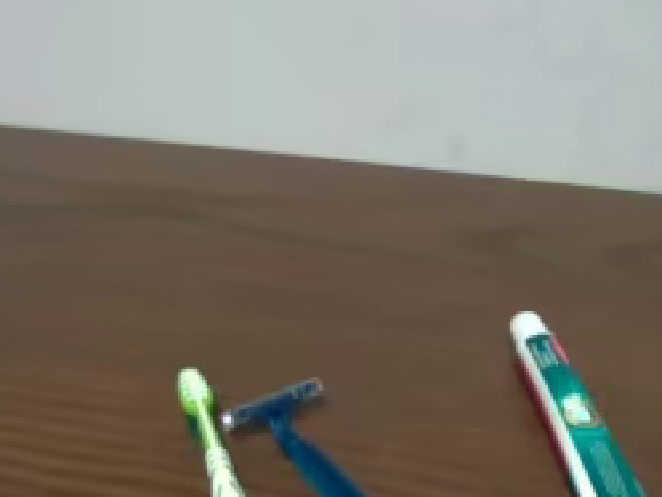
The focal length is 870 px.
depth reading for point (27, 341) ... 441 mm.
Euclidean point (636, 493)–point (511, 166) ... 332 mm.
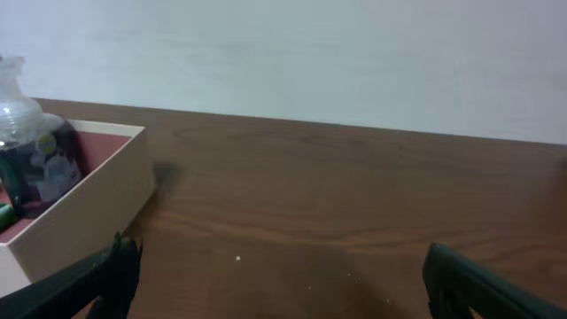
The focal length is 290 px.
depth reading for point (516, 134) ... 583 mm.
Euclidean point (516, 134)–point (396, 91) ... 270 mm.
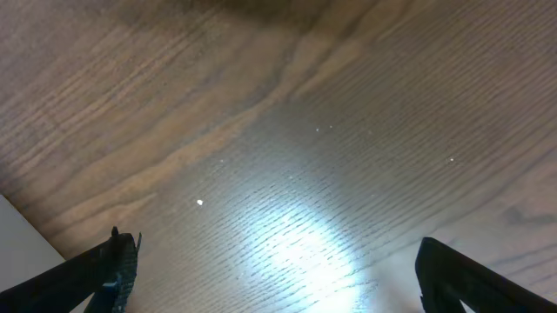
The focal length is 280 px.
depth reading for point (406, 291) ... 258 mm.
Euclidean point (239, 209)–point (226, 121) ... 76 mm.
